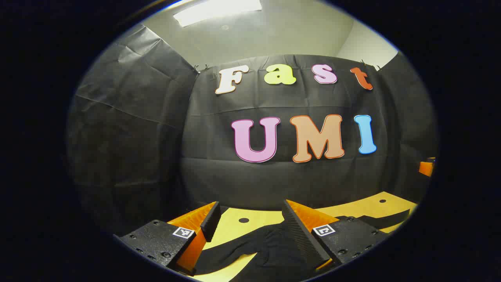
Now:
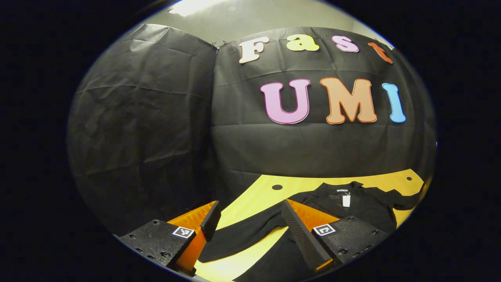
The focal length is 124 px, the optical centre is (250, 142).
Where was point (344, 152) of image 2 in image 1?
[311, 188]
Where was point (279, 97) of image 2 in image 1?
[248, 135]
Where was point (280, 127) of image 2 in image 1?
[247, 165]
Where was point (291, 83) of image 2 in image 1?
[261, 121]
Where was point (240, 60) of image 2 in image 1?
[216, 90]
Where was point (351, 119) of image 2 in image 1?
[318, 156]
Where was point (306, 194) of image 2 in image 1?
[272, 227]
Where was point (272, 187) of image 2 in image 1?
[239, 220]
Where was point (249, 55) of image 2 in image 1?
[226, 86]
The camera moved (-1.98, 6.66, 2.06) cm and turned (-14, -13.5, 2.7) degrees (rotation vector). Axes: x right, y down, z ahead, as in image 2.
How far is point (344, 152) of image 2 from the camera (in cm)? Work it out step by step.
In image 1: (311, 188)
Lens distortion: too large to triangulate
Estimated depth: about 52.3 cm
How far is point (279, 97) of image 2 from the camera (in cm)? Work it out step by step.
In image 1: (248, 135)
Lens distortion: too large to triangulate
Estimated depth: about 68.2 cm
